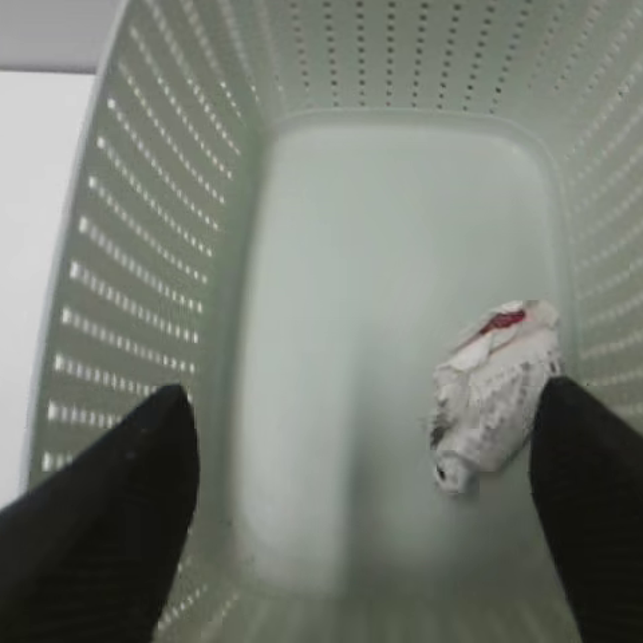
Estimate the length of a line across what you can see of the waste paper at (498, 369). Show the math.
Actual size ≈ 7.0 cm
Endpoints: (439, 486), (534, 301)
Size in the image = √((534 - 439)² + (486 - 301)²) = 208 px
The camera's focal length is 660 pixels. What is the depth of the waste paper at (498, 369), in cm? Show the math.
Depth = focal length · actual size / size in the image = 660 · 7.0 / 208 = 22.2 cm
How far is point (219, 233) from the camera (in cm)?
22.8
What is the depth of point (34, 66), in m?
0.266
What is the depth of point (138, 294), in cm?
18.7
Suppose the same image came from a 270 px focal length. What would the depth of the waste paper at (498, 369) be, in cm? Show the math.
Depth = focal length · actual size / size in the image = 270 · 7.0 / 208 = 9.1 cm
